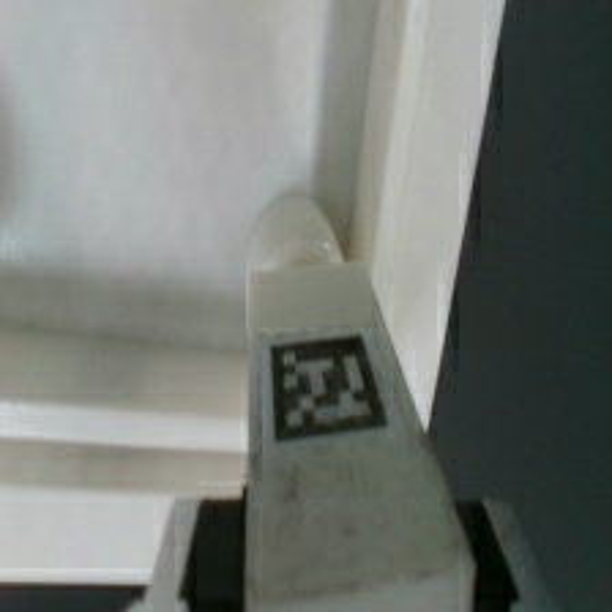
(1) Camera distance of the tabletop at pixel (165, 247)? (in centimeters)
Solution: 14.1cm
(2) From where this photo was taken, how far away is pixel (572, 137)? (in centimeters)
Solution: 16.0cm
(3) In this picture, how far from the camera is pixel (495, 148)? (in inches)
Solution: 6.1in
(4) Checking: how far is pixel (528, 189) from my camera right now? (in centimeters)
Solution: 16.2cm
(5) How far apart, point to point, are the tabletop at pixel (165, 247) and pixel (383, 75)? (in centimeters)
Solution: 7.5cm
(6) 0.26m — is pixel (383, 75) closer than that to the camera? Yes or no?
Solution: yes
